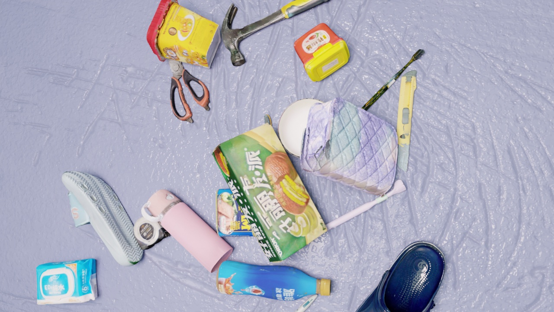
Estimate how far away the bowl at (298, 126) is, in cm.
77.8
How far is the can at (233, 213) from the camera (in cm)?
80.2
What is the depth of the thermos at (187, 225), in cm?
81.0
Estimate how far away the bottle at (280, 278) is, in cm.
76.8
